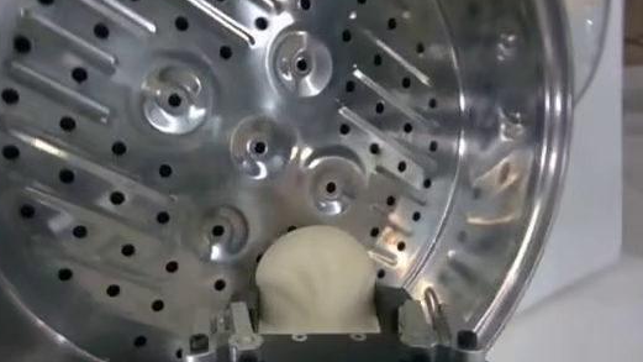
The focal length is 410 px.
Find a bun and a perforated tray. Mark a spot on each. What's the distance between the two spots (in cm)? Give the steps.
Bun: pixel (316, 283), depth ~ 22.0 cm
Perforated tray: pixel (211, 141), depth ~ 21.4 cm
Gap across the image ~ 9.3 cm
Depth gap = 22.0 - 21.4 = 0.6 cm
Straight-line distance = sqrt(gap across the image**2 + depth gap**2) = sqrt(9.3**2 + 0.6**2) = 9.3 cm
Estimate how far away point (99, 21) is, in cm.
18.5
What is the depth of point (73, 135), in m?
0.190
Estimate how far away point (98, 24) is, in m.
0.185
